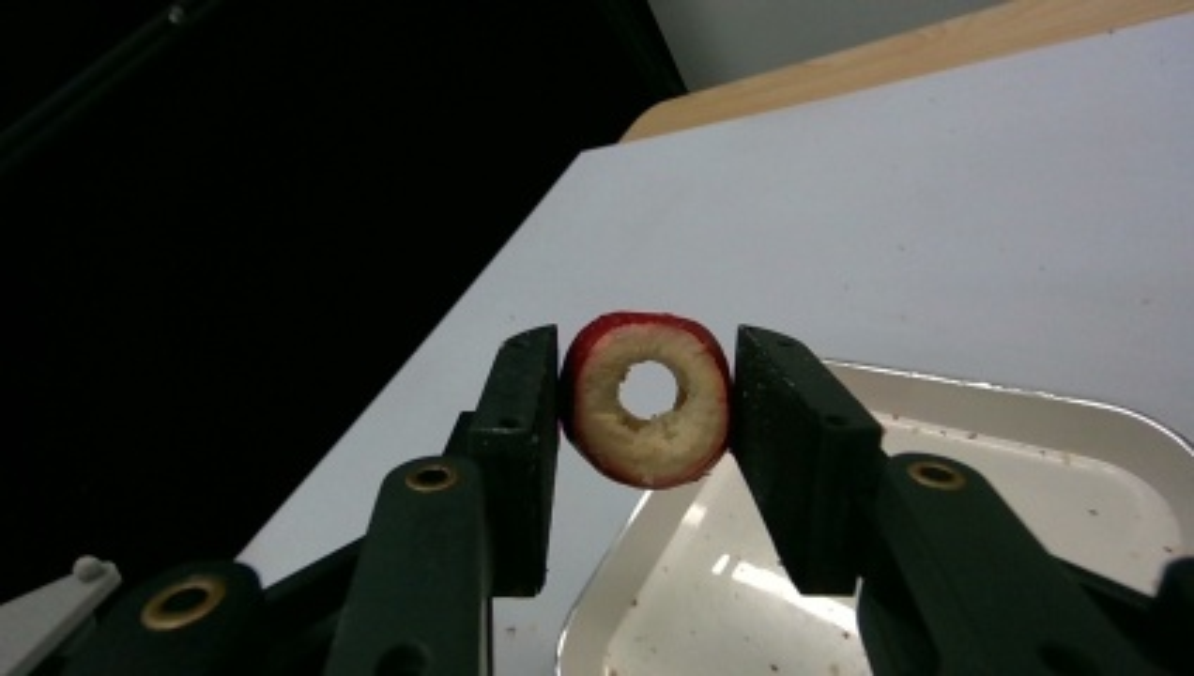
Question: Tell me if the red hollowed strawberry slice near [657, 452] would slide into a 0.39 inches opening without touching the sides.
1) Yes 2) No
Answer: 2

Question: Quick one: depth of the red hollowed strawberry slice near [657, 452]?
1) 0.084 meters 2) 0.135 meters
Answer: 1

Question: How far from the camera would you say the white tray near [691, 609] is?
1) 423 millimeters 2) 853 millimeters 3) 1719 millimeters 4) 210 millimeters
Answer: 4

